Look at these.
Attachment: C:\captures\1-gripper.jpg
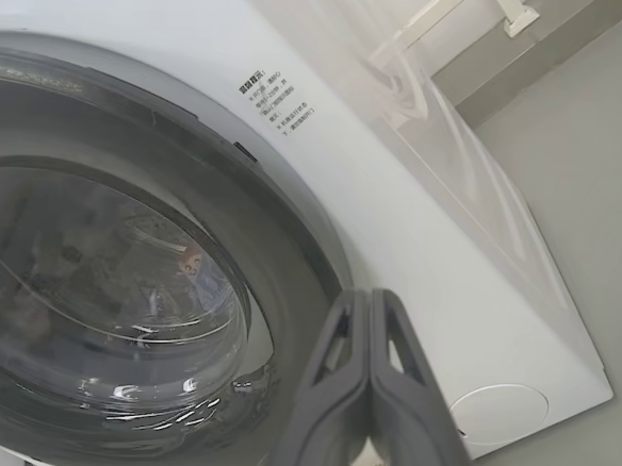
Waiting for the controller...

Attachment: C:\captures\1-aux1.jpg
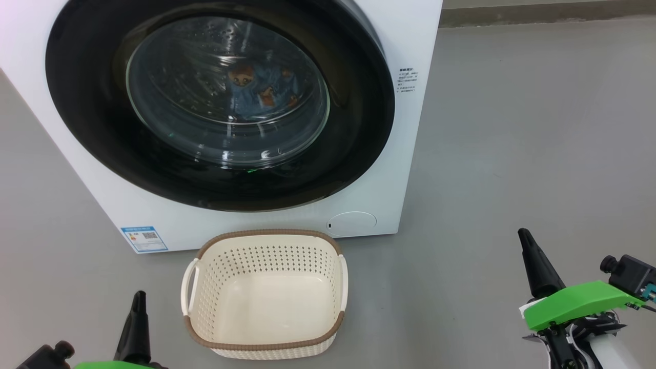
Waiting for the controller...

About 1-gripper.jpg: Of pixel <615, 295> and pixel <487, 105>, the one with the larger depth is pixel <487, 105>.
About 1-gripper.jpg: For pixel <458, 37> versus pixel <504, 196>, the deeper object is pixel <458, 37>.
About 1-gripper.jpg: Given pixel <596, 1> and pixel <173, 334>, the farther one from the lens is pixel <596, 1>.
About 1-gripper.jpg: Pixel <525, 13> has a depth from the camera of 976 mm.
